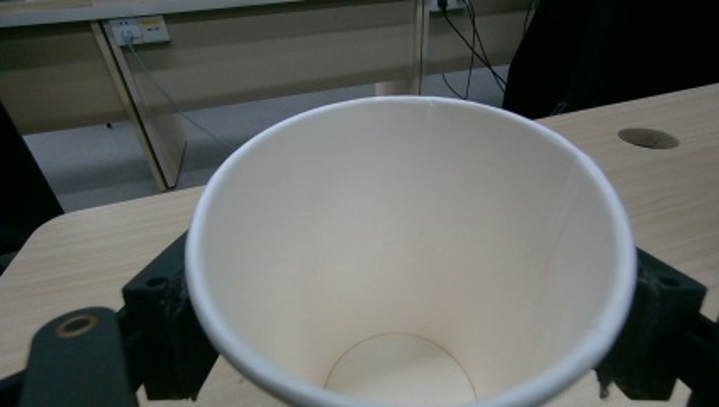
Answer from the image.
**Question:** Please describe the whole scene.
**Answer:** A white, empty paper cup fills the middle of the view, with dark gripper jaws on both sides of it. Behind it is a light wood-look desk with a round hole in its top. Further back are another desk, power sockets, some cables and a grey floor.

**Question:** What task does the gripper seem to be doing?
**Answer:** It seems to be grasping or holding a white paper cup.

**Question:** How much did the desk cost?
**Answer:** Can't tell from the photo.

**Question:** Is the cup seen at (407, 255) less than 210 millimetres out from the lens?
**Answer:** Yes.

